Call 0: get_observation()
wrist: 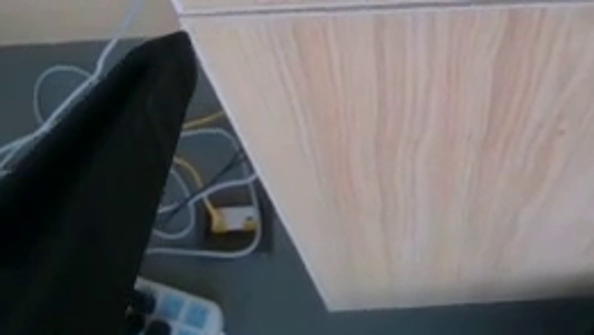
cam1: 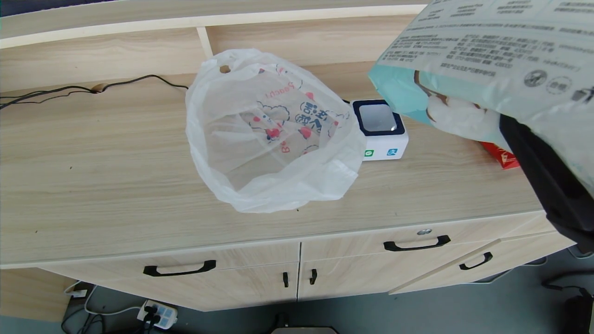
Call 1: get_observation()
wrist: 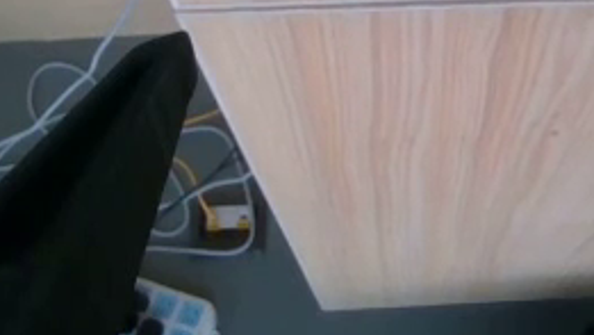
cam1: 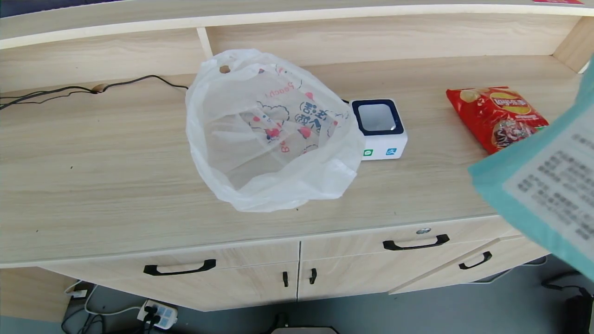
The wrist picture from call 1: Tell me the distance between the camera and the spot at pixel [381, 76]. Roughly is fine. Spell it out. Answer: Forty-one centimetres
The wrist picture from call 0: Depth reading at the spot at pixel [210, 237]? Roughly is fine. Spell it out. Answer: One hundred six centimetres
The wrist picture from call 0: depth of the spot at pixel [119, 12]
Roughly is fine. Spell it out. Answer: One hundred thirteen centimetres
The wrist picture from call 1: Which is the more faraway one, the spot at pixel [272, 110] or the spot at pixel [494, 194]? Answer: The spot at pixel [494, 194]
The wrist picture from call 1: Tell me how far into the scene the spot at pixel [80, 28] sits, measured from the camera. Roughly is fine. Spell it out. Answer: One hundred seventeen centimetres
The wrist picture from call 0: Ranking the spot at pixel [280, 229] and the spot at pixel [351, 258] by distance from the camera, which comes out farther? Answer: The spot at pixel [280, 229]
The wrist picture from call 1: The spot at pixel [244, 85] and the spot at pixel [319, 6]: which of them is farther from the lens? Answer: The spot at pixel [244, 85]
